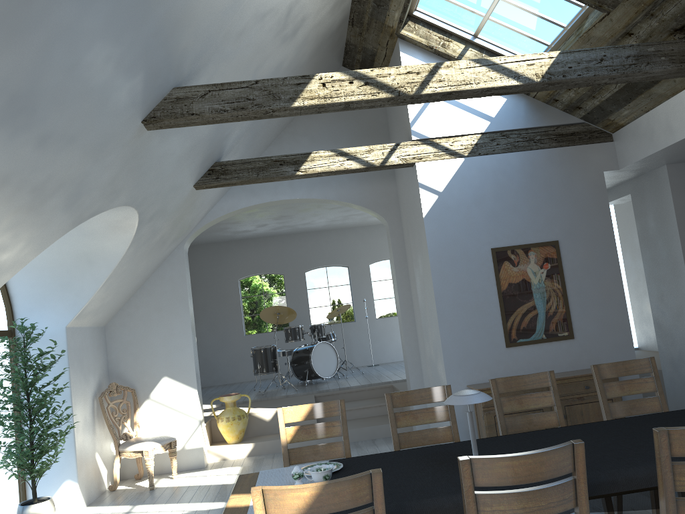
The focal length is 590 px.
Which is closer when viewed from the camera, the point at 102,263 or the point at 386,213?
the point at 102,263

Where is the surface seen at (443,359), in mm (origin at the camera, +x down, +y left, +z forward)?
(1059, -1039, 6120)

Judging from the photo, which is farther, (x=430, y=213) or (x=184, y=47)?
(x=430, y=213)

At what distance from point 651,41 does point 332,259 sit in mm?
8424

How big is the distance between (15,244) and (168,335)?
341cm

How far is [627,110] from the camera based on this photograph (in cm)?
594

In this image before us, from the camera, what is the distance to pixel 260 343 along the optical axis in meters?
12.3

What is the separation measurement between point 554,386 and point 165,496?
4.05 meters

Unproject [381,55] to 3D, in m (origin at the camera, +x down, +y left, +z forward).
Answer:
(-2.38, -0.46, 6.99)

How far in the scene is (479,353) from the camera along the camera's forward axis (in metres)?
6.14

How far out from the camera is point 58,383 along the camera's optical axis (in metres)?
5.93

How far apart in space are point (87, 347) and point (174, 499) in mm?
1933

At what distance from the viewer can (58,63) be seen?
118 inches

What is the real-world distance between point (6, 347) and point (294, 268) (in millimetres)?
7142

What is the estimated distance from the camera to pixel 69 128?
350 cm

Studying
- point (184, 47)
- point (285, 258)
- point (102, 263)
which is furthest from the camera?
point (285, 258)

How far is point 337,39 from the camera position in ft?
22.0

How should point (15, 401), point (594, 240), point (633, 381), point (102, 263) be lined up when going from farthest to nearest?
point (594, 240) → point (102, 263) → point (15, 401) → point (633, 381)

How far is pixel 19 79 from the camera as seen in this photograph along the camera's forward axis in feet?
9.34

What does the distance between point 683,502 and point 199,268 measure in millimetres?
11098

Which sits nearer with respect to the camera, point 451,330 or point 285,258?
point 451,330

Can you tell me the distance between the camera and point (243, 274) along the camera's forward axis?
1247cm

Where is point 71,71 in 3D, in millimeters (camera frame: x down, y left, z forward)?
(-980, 1433, 3133)
